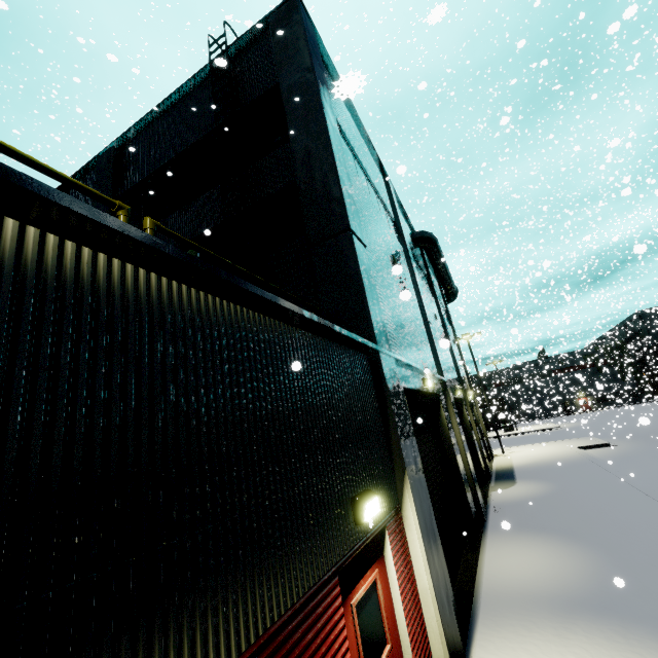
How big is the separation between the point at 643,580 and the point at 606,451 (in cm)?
1879

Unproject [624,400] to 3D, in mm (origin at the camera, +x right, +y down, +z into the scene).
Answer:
(53597, 12957, 59656)

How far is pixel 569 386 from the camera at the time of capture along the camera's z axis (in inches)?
2511

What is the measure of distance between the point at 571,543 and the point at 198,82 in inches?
668

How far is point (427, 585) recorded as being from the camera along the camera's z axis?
15.4 feet

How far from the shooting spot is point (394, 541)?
4.49 m

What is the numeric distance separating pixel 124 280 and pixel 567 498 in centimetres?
1566

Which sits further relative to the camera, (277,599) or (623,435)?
(623,435)

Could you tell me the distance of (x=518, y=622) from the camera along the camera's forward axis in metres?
5.74

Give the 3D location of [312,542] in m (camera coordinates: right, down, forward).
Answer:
(-0.15, 1.89, 2.91)

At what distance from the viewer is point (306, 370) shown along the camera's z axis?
12.2 ft

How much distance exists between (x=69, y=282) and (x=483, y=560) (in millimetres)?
10430

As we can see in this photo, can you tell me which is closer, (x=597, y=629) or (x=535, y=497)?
(x=597, y=629)

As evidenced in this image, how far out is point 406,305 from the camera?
1108cm

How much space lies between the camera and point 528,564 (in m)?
7.69

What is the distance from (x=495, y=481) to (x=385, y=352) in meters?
15.3

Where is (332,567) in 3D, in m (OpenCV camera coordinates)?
(0.03, 2.22, 3.07)

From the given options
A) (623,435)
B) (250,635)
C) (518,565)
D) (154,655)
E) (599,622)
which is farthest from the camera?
(623,435)

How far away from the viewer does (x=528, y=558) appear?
8.00 metres

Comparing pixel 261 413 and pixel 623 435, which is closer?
pixel 261 413

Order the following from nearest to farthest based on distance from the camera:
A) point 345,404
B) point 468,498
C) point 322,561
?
point 322,561, point 345,404, point 468,498

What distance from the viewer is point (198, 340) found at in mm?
2426

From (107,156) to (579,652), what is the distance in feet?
57.6
